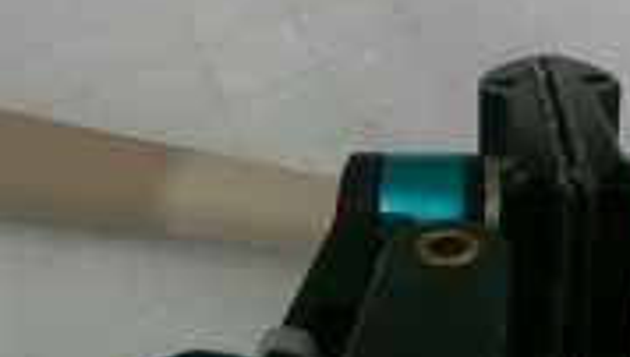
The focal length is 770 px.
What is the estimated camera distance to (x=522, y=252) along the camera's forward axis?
75 mm

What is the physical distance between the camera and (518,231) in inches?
2.93

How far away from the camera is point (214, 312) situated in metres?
0.148

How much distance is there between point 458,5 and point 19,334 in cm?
11.3

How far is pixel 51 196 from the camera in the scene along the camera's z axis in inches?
6.23

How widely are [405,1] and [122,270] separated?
0.087 m

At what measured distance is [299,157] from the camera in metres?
0.163

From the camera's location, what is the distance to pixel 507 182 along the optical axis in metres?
0.075

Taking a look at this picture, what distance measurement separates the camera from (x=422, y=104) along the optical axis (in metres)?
0.165

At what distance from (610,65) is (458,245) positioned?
109 millimetres

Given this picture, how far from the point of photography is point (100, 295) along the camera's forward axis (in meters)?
0.155

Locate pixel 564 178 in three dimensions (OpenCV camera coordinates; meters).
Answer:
(0.024, 0.000, 0.073)

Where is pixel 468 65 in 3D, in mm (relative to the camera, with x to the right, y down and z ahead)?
(34, -25, 168)

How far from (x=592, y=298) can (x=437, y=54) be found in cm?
10.7

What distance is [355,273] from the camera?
77 mm

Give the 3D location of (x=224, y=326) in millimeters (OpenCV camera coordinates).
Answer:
(-15, 26, 146)

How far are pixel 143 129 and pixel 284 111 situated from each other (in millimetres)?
31

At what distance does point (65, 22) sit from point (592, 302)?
16.4cm
